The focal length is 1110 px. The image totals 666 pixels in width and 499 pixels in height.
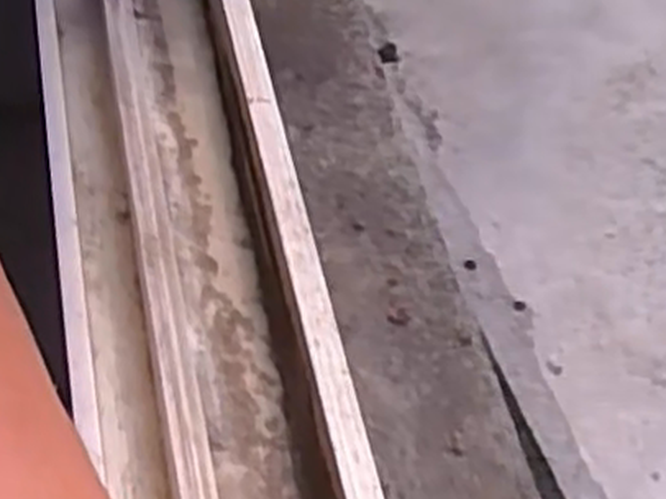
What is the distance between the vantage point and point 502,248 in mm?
2623

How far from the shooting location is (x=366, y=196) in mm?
401

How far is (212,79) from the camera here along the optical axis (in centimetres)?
41.8

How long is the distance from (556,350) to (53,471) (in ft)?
7.657

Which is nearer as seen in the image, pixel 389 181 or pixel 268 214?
pixel 268 214

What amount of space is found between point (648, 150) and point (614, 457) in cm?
71.4

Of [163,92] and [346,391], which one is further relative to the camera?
[163,92]

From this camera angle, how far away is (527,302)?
8.324 feet

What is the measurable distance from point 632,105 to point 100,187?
2472 mm

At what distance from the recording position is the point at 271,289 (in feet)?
1.159

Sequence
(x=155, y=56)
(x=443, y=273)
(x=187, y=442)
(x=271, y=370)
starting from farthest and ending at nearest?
(x=155, y=56)
(x=443, y=273)
(x=271, y=370)
(x=187, y=442)

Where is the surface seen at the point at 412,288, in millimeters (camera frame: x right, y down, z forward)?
(27, 13, 377)

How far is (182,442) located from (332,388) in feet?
0.150

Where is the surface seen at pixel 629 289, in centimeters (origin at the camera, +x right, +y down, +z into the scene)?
(65.1, 9.1, 251.6)

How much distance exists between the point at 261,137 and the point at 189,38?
0.077m

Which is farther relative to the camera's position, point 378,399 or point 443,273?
point 443,273

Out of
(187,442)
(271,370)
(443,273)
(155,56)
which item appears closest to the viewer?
(187,442)

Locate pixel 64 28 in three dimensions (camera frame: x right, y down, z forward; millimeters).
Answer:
(-102, -84, 422)

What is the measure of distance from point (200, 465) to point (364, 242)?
0.122 metres

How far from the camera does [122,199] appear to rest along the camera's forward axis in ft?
1.244

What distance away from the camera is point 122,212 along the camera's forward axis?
37.5cm

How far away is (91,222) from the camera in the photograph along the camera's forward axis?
36.9cm

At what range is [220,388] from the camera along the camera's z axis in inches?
13.20
